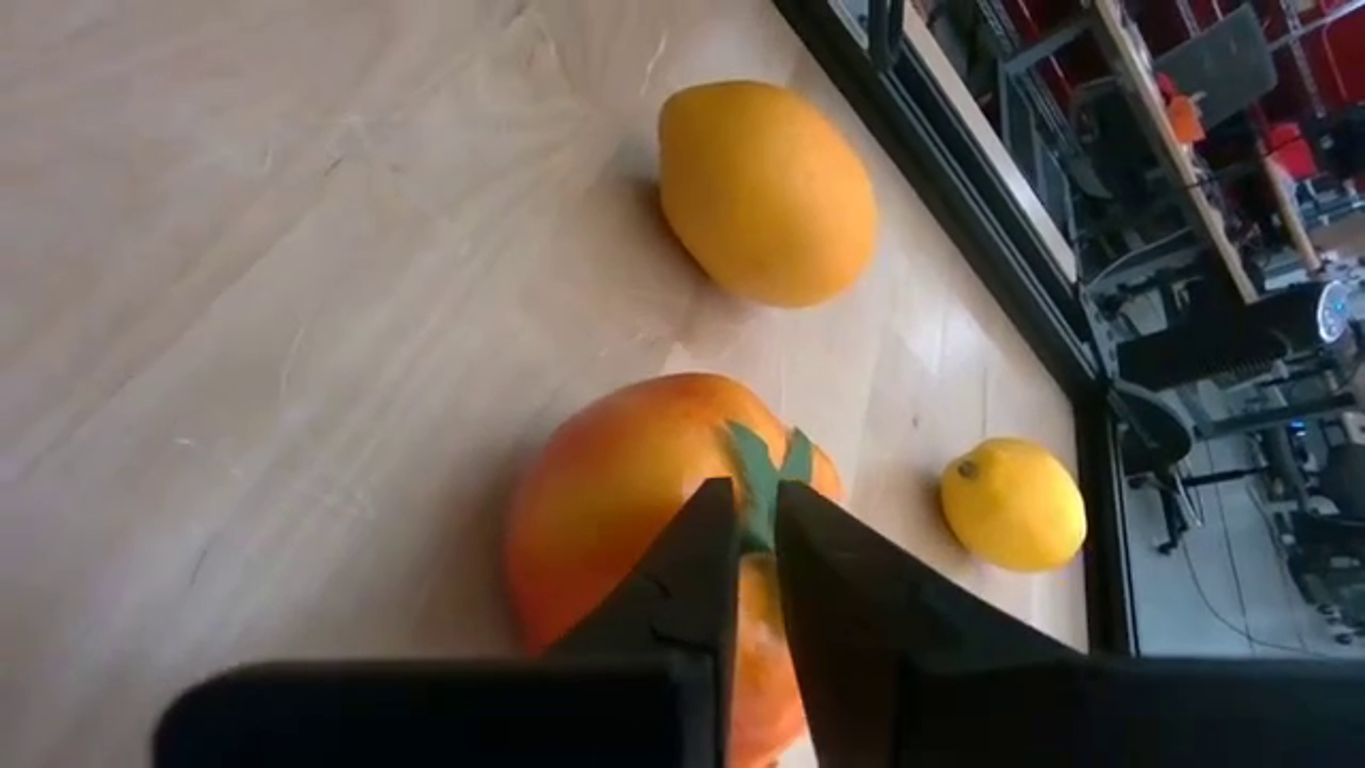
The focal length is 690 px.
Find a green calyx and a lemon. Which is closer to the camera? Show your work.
Green calyx: pixel (760, 476), depth ≈ 12.2 cm
Lemon: pixel (1012, 493), depth ≈ 26.8 cm
Compare the depths: 12.2 < 26.8
Answer: green calyx
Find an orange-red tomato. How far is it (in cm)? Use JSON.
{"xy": [632, 455], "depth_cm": 12.0}
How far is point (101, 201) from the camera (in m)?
0.121
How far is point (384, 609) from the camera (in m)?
0.134
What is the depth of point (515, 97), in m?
0.197
